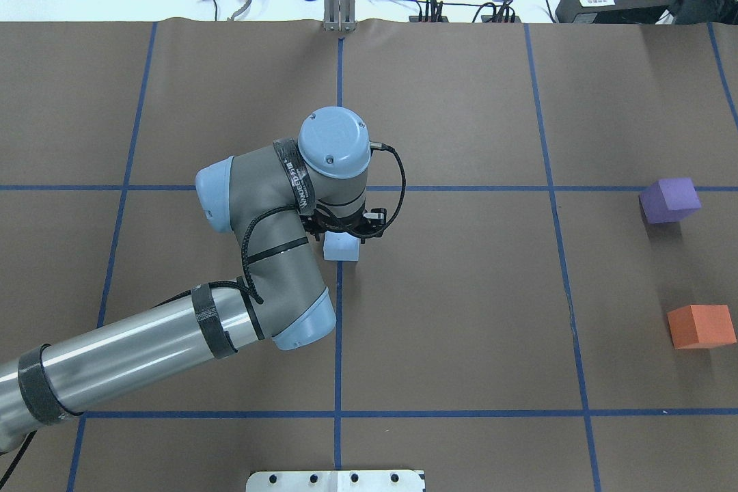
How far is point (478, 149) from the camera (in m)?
0.932
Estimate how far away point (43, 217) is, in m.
0.866
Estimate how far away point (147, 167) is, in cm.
90.8
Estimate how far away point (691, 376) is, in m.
0.786
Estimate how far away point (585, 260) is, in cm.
85.5
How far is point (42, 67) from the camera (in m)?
0.984
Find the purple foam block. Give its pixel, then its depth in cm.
(672, 199), 83.2 cm
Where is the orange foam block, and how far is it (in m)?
(692, 326), 0.761 m
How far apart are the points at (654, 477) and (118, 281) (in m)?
0.920
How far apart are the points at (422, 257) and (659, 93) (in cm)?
62.2
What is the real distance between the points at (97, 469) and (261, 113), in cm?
67.8
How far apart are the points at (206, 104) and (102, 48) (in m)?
0.277
